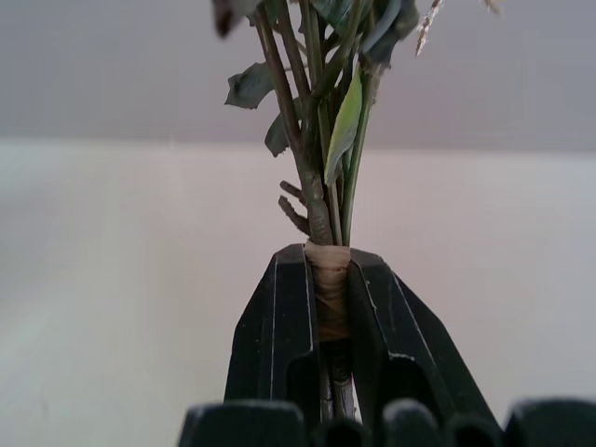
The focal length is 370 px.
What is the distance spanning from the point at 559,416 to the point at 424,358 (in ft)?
0.062

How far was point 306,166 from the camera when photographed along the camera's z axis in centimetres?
8.4

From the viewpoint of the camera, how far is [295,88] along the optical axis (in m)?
0.087

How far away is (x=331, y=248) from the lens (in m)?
0.085

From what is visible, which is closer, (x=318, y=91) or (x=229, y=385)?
(x=229, y=385)

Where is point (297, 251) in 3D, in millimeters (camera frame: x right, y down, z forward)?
(1, 7, 88)

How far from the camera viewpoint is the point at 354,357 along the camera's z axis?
0.255ft

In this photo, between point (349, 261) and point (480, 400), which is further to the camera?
point (349, 261)

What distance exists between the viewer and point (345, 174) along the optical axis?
0.088 m

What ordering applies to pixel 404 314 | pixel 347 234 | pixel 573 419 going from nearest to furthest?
pixel 573 419, pixel 404 314, pixel 347 234

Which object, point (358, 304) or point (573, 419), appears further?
point (358, 304)

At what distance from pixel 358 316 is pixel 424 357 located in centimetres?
1.6

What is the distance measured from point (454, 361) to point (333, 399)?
0.029 m

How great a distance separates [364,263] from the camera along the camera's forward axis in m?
0.081

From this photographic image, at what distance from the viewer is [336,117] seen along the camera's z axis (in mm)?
82

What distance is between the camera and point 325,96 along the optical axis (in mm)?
81

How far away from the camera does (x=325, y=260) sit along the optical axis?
8.3 cm

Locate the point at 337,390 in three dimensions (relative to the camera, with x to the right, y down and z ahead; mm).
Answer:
(10, 37, 80)

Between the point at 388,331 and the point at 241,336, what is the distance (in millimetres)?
26

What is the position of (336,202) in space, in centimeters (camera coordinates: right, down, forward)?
(1.0, -0.5, 8.7)

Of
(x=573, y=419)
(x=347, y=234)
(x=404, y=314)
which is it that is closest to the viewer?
(x=573, y=419)

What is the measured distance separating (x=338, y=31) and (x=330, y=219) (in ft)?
0.135
